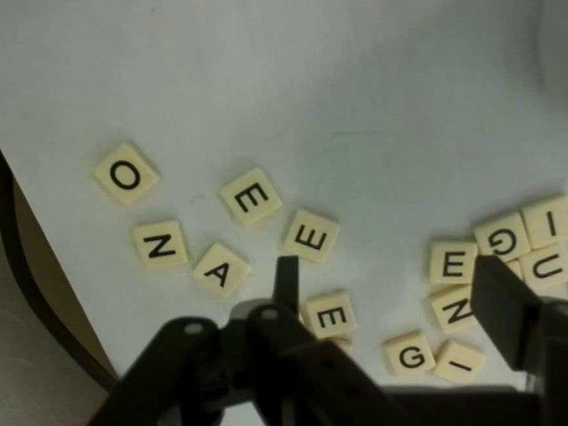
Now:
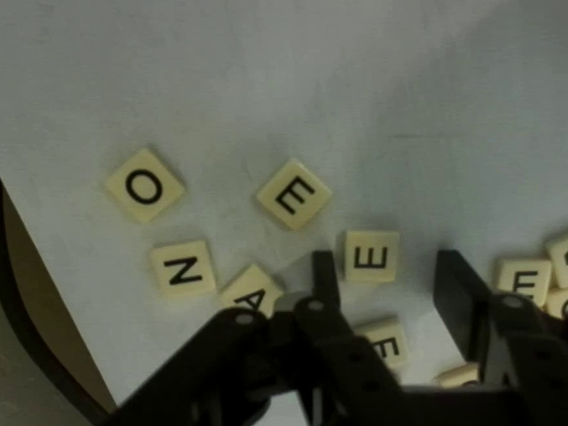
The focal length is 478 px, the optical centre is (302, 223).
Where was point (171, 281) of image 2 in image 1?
[150, 255]
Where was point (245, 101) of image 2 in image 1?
[207, 105]
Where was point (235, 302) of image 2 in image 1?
[205, 275]
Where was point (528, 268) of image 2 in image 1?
[456, 249]
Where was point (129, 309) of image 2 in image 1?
[117, 279]
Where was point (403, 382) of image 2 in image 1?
[353, 347]
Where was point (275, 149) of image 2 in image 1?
[234, 145]
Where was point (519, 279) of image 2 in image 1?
[449, 258]
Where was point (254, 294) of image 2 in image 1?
[220, 267]
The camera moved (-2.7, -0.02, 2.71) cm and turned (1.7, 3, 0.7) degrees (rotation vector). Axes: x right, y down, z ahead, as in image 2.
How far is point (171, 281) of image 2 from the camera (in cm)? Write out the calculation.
Match in image 1: (150, 255)
Lens distortion: small
With the camera's turn undone = (150, 255) rotated by (-1.7, -3, -0.7) degrees = (122, 272)
Shift in x = 122 − 171 = -49 px
Pixels from centre = 122 − 302 = -180 px
Depth = (focal length × move right − pixels from centre × move ahead) ÷ shift = (478 × (-2.7) − (-180) × 2.71) ÷ (-49) = (-1290.6 − (-487.8)) ÷ (-49) = -802.8 ÷ (-49) = 16.4 cm
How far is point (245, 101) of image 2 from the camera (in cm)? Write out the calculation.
Match in image 1: (207, 105)
Lens distortion: small
With the camera's turn undone = (207, 105) rotated by (-1.7, -3, -0.7) degrees = (180, 120)
Shift in x = 180 − 245 = -65 px
Pixels from centre = 180 − 302 = -122 px
Depth = (focal length × move right − pixels from centre × move ahead) ÷ shift = (478 × (-2.7) − (-122) × 2.71) ÷ (-65) = (-1290.6 − (-330.62)) ÷ (-65) = -959.98 ÷ (-65) = 14.8 cm
